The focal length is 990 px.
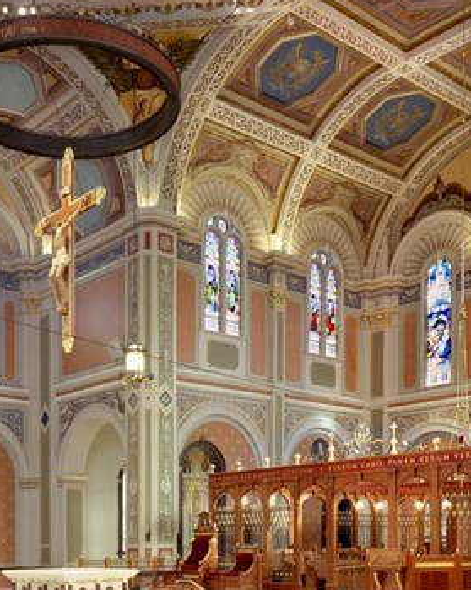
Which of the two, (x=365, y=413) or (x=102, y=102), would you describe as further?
(x=365, y=413)

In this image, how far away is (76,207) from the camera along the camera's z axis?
11.6m

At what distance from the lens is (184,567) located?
16.2m

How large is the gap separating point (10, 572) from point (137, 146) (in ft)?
17.8

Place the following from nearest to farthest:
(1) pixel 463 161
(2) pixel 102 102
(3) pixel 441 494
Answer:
(3) pixel 441 494 < (2) pixel 102 102 < (1) pixel 463 161

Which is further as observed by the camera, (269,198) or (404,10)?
(269,198)

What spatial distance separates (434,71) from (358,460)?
301 inches

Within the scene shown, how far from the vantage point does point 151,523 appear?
55.5 feet

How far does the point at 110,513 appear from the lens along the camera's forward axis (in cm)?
2053

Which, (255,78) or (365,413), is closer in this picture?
(255,78)

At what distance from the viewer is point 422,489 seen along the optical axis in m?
14.8

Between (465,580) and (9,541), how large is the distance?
1047 centimetres

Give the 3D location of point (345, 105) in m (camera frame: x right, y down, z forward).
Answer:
(2.14, -3.68, 19.07)

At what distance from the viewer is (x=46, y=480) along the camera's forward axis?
19.6 meters

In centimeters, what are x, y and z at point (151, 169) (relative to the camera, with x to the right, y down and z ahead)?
(-153, -226, 1772)

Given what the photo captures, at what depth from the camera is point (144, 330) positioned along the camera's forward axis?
57.5 ft

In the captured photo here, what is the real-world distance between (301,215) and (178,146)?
4375 mm

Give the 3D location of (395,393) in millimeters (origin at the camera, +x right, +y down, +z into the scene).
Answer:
(3480, 2100, 21914)

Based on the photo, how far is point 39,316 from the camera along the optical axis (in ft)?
65.6

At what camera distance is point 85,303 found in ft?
63.2

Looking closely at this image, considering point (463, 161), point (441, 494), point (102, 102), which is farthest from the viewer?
point (463, 161)

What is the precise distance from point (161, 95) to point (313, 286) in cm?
632

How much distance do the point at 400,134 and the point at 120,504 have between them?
963cm
